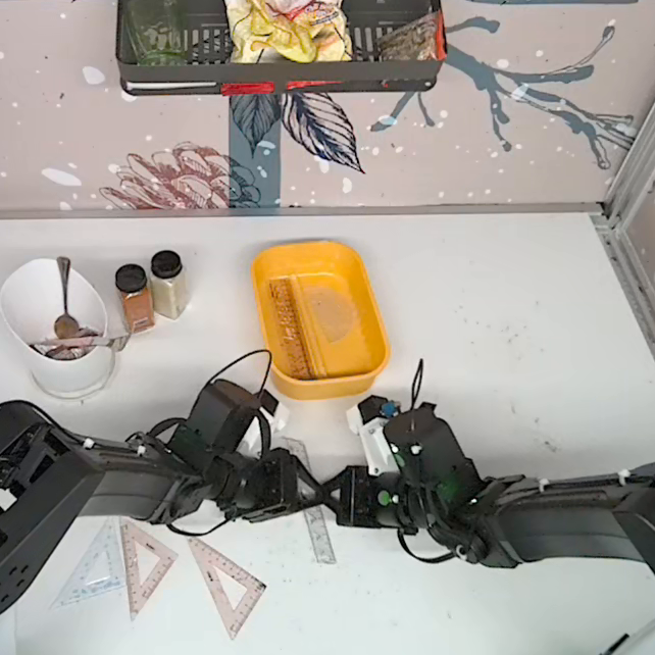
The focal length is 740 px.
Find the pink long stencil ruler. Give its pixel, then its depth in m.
(289, 309), 1.094 m
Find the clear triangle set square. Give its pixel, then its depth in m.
(81, 589), 0.850 m
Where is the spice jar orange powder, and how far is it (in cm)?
(139, 303), 104.7 cm
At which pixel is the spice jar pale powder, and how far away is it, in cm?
(169, 285), 103.6 cm
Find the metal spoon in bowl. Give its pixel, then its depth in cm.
(66, 326), 102.7 cm
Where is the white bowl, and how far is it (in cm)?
(78, 367), 95.4 cm
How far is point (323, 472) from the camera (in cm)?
93.9
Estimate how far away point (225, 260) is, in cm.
115.9
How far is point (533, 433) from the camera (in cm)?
97.3
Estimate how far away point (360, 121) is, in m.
1.171
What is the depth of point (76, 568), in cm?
86.9
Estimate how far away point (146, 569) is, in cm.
86.0
